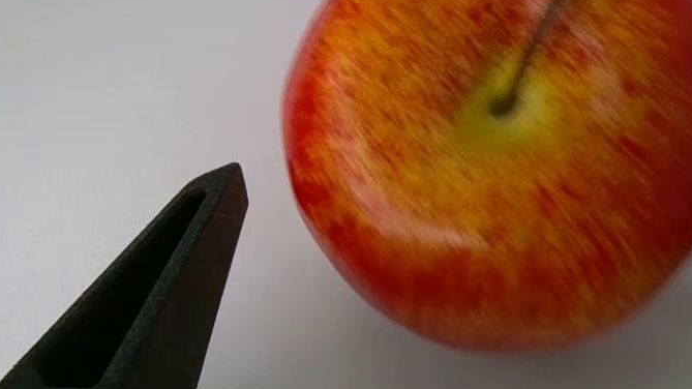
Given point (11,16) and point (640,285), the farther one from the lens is point (11,16).
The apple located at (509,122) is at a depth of 10.9 cm.
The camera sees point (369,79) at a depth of 11.6 cm.
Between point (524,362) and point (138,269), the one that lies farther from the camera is point (524,362).
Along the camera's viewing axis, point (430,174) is 10.9 cm out.
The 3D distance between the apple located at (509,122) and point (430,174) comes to 1.6 cm.
